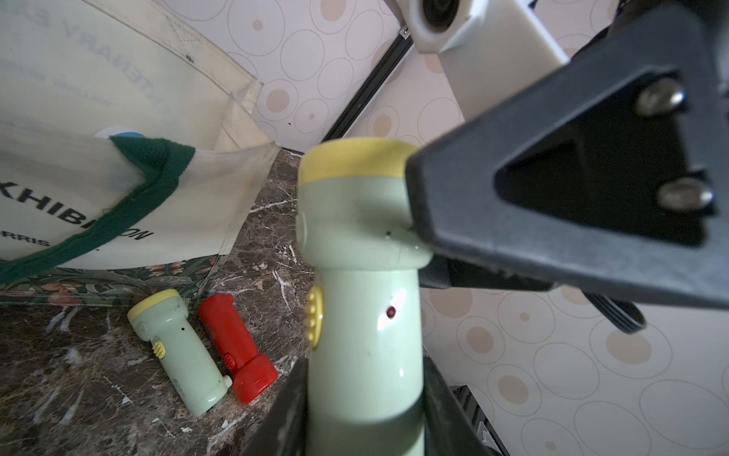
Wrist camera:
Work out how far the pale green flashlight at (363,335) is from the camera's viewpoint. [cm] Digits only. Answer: 6.7
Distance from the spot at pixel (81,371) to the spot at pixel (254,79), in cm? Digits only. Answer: 29.5
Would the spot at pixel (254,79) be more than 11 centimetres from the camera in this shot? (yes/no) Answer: yes
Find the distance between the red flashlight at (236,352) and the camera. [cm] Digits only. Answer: 28.9
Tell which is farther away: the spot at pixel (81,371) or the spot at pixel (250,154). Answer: spot at pixel (81,371)
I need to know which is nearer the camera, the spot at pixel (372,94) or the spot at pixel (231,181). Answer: spot at pixel (231,181)
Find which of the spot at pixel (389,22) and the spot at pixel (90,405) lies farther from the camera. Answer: spot at pixel (389,22)
